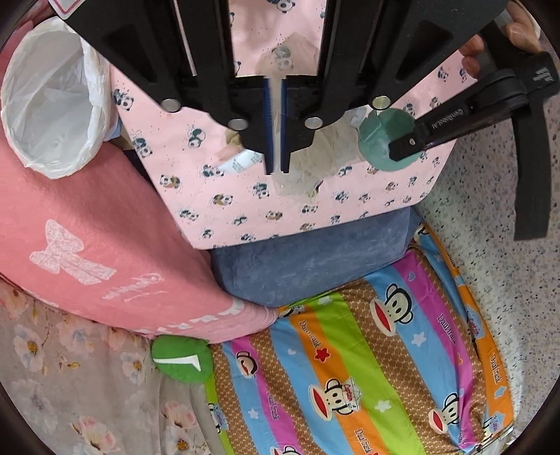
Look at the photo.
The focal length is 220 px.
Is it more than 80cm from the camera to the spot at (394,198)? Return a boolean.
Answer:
false
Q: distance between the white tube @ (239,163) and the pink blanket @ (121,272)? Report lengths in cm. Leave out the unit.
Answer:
39.3
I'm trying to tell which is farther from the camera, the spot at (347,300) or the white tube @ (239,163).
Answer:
spot at (347,300)
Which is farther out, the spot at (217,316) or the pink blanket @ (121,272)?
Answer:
spot at (217,316)
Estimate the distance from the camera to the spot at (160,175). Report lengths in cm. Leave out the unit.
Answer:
30.6
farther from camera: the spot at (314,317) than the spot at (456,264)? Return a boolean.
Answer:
true
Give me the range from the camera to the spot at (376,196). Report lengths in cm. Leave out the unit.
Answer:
48.7
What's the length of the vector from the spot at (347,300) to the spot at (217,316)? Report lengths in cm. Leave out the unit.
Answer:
56.6
